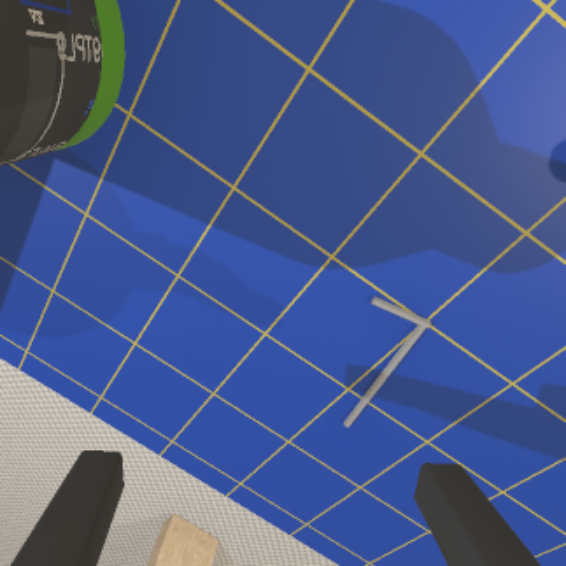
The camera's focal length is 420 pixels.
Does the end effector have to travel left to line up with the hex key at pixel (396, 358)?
no

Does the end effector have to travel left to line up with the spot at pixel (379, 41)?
no

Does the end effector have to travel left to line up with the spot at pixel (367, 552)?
no

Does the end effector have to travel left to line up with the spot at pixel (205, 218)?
yes

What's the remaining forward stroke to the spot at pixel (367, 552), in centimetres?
approximately 8.4 centimetres

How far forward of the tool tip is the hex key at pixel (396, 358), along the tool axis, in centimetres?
approximately 6.3 centimetres

